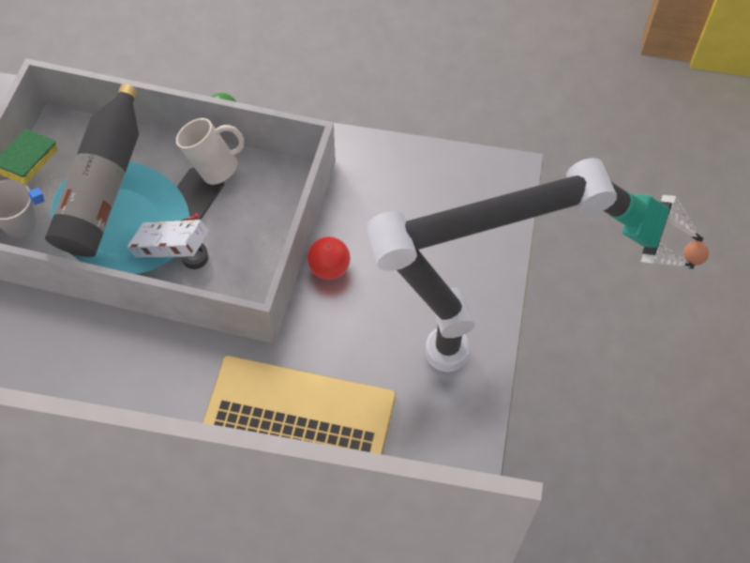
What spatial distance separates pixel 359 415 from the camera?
5.842ft

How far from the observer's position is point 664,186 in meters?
3.015

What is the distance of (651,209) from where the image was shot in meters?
1.645

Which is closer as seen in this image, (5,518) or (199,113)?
(5,518)

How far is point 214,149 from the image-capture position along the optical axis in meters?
1.932

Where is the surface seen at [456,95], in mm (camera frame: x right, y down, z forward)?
(240, -551, 3169)

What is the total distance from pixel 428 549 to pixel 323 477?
257 mm

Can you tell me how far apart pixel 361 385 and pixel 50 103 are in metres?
0.860

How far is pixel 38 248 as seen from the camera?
1.945 m

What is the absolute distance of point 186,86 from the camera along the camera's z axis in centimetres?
318.0

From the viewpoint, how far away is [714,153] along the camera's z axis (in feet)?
10.074

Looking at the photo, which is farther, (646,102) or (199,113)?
(646,102)

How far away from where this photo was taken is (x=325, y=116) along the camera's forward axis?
3128 mm

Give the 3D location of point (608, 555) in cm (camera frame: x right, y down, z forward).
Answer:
(54.8, 64.1, 250.8)

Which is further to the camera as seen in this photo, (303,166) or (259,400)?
(303,166)

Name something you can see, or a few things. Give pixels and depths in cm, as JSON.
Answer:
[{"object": "mug", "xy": [209, 149], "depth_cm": 192.5}, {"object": "box", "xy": [168, 238], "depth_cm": 184.3}]

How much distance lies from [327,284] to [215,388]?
0.277m

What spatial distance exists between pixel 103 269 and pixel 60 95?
0.464 meters
